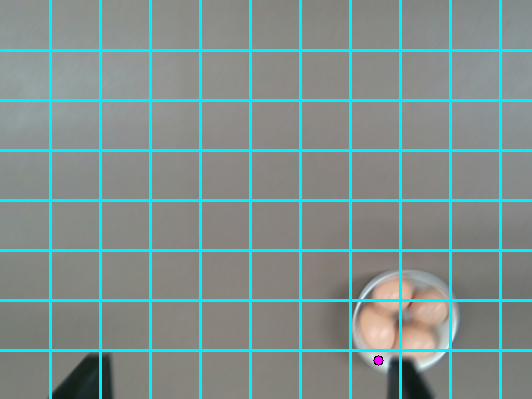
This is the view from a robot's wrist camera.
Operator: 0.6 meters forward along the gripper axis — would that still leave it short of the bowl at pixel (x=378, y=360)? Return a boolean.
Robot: false
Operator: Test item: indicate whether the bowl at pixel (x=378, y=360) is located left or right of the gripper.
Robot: right
